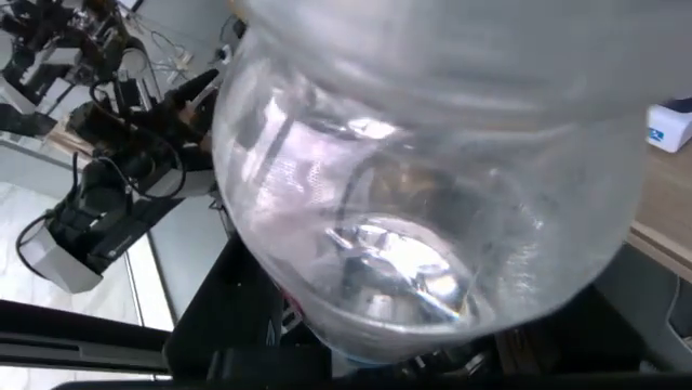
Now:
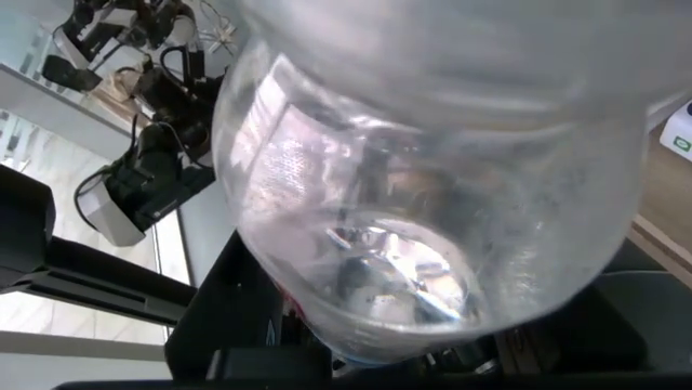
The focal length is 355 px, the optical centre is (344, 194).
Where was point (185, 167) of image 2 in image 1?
[135, 200]
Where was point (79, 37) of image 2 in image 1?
[21, 81]
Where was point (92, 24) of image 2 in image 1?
[34, 66]
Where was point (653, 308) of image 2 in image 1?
[623, 279]
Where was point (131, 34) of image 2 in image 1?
[79, 72]
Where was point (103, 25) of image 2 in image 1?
[46, 66]
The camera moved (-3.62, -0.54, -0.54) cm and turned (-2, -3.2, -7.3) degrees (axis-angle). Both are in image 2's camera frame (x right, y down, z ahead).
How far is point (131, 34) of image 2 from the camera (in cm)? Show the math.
Match in image 1: (79, 72)
Lens distortion: small
Without the rotation = (79, 72) rotated by (2, 3.2, 7.3) degrees = (123, 32)
Parallax in x = 123 − 131 = -8 px, too small to triangulate
Estimated depth ≈ 147.4 cm
